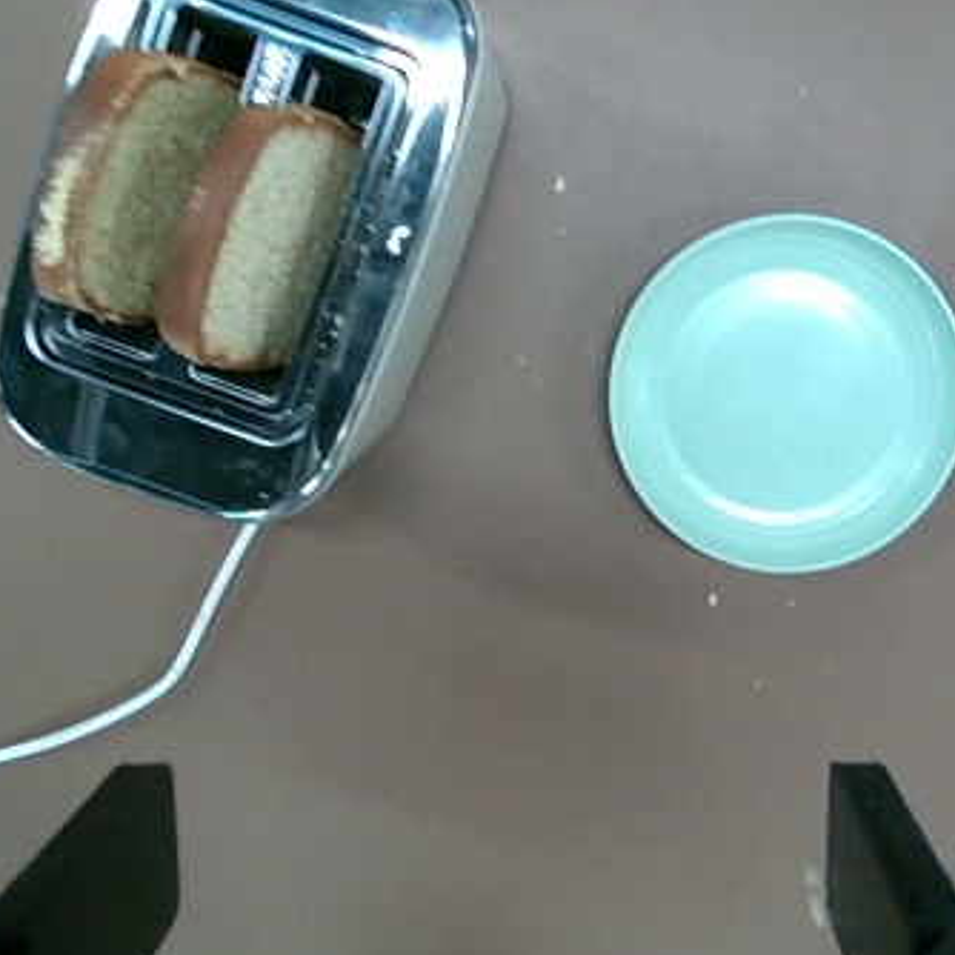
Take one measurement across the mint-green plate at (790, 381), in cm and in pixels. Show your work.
Physical size ≈ 19.8 cm
Opposite edges: (790, 215), (790, 570)
Size in pixels = 570 − 215 = 355 px
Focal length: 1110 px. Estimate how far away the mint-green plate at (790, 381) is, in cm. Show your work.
Depth = focal length × physical size / size in pixels = 1110 × 19.8 / 355 = 61.9 cm
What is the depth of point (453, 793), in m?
0.66
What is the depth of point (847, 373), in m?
0.62
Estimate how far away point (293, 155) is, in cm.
41.8
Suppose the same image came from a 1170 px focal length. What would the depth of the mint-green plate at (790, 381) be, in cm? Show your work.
Depth = focal length × physical size / size in pixels = 1170 × 19.8 / 355 = 65.3 cm
